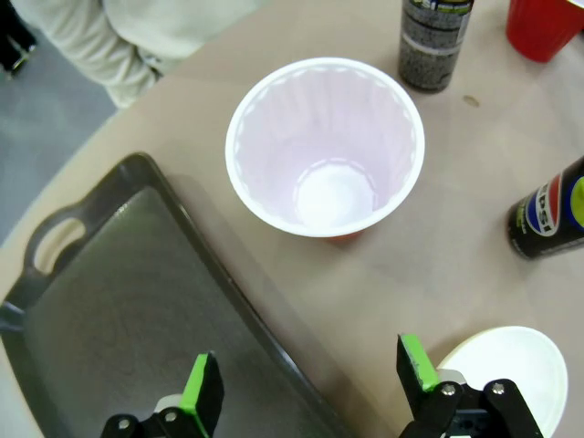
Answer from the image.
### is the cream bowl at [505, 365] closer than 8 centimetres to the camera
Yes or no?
no

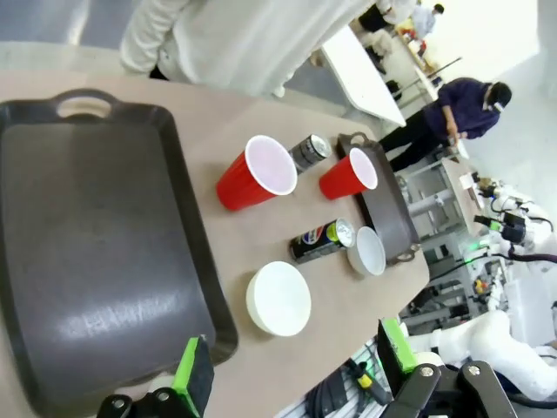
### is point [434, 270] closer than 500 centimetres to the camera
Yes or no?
yes

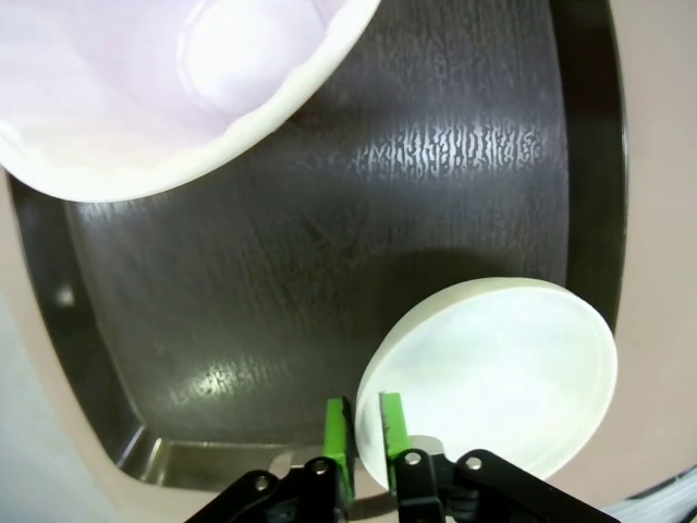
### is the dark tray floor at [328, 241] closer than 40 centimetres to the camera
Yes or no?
yes

